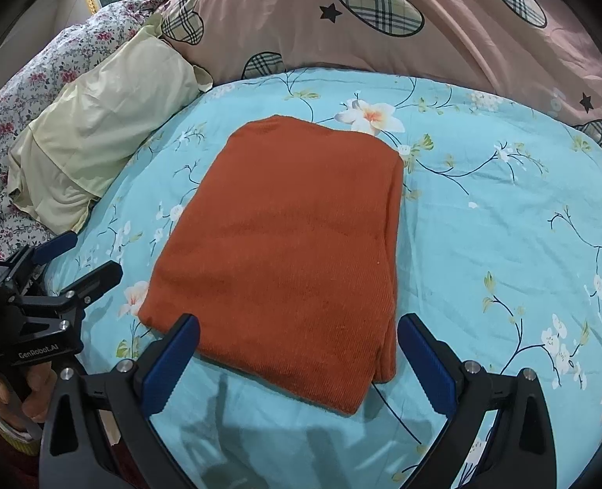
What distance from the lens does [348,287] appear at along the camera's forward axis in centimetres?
17.0

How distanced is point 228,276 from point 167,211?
0.200 metres

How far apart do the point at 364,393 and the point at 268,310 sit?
92 millimetres

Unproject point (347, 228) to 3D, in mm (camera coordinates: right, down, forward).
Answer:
(40, -13, 203)

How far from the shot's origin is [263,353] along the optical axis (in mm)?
157

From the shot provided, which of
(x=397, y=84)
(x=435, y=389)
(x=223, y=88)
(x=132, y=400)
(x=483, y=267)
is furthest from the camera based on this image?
(x=223, y=88)

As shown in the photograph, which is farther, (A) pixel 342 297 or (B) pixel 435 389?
(A) pixel 342 297

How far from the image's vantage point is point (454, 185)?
0.236 meters

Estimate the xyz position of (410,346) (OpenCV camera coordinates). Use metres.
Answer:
(0.051, 0.048, 0.097)

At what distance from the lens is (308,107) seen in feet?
1.200

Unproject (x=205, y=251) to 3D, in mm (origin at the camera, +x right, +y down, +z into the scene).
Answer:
(-91, 6, 216)

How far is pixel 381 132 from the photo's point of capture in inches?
12.01

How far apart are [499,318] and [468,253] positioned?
6.9cm

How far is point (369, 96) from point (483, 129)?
19.8 cm

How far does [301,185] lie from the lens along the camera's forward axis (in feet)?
0.779

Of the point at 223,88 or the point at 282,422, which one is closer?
the point at 282,422

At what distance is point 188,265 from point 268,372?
0.125 m

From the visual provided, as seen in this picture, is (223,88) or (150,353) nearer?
(150,353)

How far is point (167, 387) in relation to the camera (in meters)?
0.071

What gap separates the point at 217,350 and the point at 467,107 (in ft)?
1.600

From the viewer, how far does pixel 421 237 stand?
0.214 meters

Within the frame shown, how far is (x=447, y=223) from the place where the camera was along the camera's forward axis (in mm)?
214

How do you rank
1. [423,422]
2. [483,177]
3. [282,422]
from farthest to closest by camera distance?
1. [483,177]
2. [282,422]
3. [423,422]
